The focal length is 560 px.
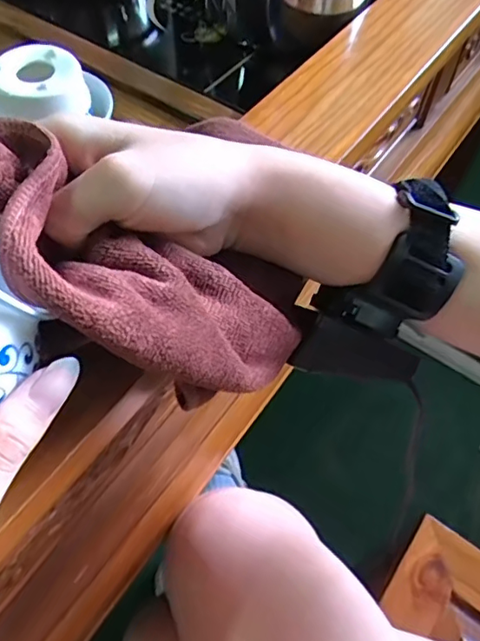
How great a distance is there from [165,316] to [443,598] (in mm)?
458

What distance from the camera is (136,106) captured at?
0.391 metres

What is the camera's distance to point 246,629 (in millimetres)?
303

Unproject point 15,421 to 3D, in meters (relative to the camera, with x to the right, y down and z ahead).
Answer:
(-0.066, 0.029, 0.166)

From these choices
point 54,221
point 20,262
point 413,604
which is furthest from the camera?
point 413,604

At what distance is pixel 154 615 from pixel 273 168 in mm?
375

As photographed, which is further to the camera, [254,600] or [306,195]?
[254,600]

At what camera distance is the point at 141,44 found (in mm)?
567

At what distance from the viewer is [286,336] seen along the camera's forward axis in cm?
24.8

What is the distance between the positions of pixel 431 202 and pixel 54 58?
0.241 m

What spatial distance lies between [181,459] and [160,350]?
0.208 m

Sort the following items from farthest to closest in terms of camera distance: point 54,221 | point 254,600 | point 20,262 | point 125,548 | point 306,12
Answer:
point 306,12
point 125,548
point 254,600
point 54,221
point 20,262

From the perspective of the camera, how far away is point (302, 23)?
410 mm

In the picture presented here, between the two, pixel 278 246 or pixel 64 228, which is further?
pixel 278 246

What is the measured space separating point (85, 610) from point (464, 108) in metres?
0.622

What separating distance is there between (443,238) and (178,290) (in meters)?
0.124

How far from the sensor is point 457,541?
544 mm

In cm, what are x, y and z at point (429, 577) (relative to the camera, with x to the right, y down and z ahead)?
(16.6, 22.3, 52.5)

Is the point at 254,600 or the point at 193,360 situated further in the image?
the point at 254,600

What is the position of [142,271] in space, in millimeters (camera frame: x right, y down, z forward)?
(-35, -18, 198)

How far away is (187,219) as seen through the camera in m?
0.206

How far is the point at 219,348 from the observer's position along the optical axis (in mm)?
207

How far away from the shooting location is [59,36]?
0.427 m
